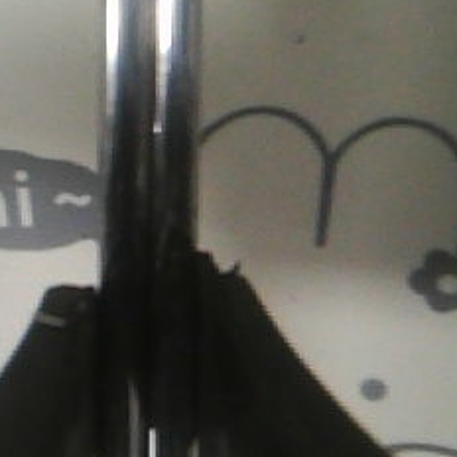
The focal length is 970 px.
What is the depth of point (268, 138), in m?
0.157
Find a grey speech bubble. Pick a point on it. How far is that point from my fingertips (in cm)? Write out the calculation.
Where the fingertips would meet: pixel (158, 359), depth ~ 11.7 cm
Grey speech bubble: pixel (10, 199), depth ~ 16.5 cm
Ahead = object depth - fingertip depth = 16.5 - 11.7 = 4.8 cm
Right of the fingertips ~ -2.4 cm
Down from the fingertips ~ -1.4 cm
Total distance = sqrt(ahead**2 + right**2 + down**2) = sqrt(4.8**2 + (-2.4)**2 + (-1.4)**2) = 5.5 cm
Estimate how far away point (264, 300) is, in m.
0.164
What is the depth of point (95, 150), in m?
0.161
